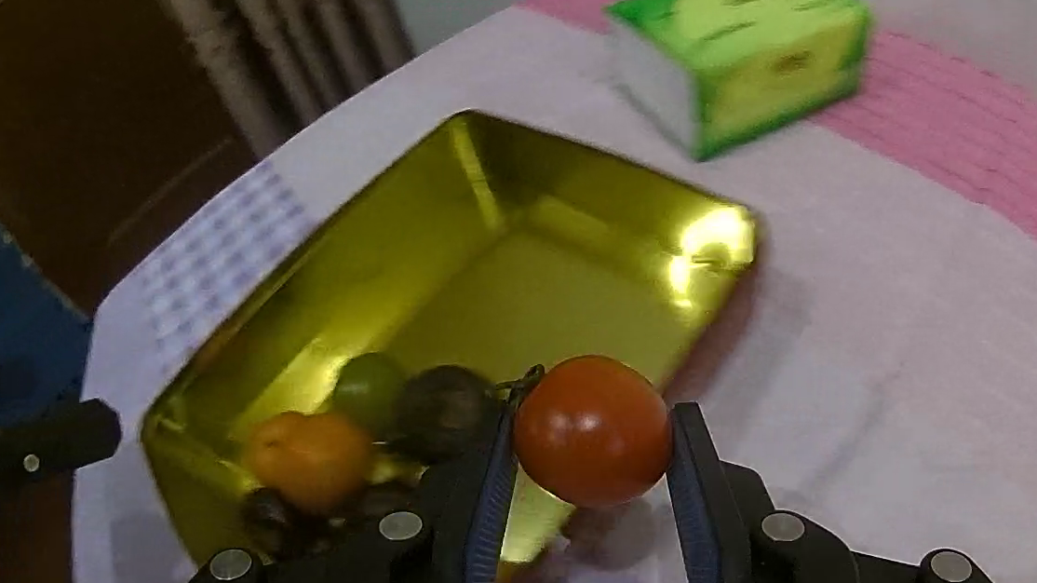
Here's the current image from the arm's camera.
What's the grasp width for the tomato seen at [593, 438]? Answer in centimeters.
3.1 centimeters
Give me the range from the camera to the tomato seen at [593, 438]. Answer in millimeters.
104 millimeters
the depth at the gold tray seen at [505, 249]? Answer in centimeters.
28.6 centimeters
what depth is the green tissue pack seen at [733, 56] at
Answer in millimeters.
269 millimeters
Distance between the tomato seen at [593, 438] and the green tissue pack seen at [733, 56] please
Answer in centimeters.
22.7 centimeters
